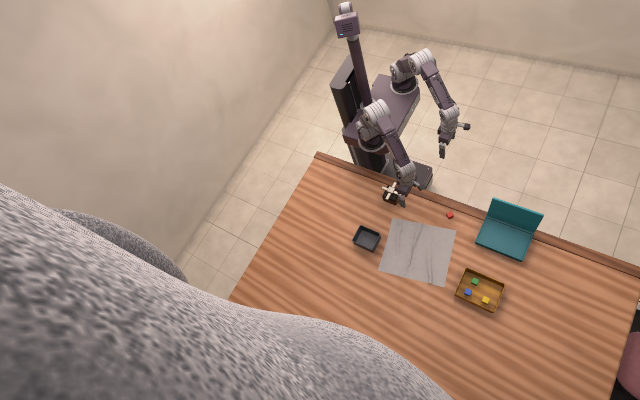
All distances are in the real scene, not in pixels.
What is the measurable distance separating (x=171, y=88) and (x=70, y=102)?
2.110 feet

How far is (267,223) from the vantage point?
3.074 m

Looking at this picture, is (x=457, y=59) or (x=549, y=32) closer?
(x=549, y=32)

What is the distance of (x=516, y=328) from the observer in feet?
5.375

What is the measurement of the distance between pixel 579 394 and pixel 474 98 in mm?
2260

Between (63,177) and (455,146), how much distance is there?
2646 mm

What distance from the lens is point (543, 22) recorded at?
9.107 feet

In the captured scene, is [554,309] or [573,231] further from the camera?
[573,231]

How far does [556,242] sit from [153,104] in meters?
2.426

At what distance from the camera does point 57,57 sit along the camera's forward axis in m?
1.893

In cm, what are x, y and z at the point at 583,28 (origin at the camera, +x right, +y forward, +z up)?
(186.8, 266.7, 121.6)

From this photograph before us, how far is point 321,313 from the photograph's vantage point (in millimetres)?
1889

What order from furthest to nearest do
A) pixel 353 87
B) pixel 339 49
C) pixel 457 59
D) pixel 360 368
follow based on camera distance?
pixel 339 49
pixel 457 59
pixel 353 87
pixel 360 368

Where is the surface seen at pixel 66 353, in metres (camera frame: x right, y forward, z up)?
(-0.157, 0.234, -0.095)

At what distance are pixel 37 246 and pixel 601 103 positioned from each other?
344.4cm

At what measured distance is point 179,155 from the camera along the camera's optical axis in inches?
109.19

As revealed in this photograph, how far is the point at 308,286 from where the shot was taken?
1968 millimetres

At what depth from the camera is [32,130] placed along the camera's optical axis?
1.916m

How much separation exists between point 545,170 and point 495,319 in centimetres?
147.8

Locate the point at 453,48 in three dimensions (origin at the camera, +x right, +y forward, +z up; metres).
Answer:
(1.188, 3.346, 1.348)

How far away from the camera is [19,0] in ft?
5.542

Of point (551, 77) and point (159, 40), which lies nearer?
point (159, 40)

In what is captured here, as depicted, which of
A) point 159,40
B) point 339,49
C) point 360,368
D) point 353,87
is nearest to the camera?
point 360,368
